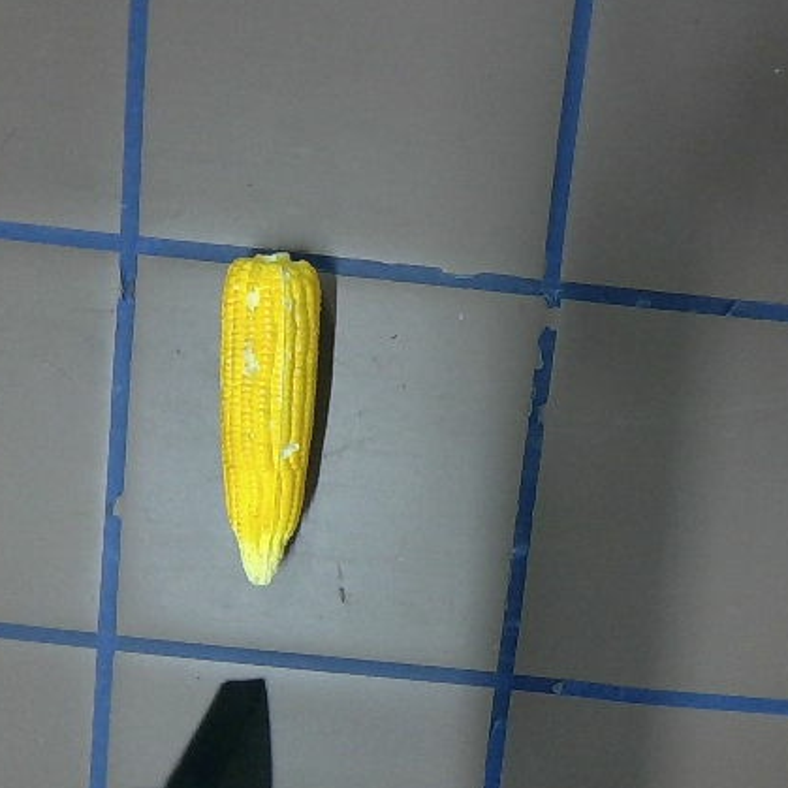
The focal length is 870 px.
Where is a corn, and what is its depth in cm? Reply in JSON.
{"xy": [273, 290], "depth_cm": 45.3}
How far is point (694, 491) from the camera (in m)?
0.510
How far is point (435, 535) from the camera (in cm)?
51.5
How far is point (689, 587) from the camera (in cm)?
51.9
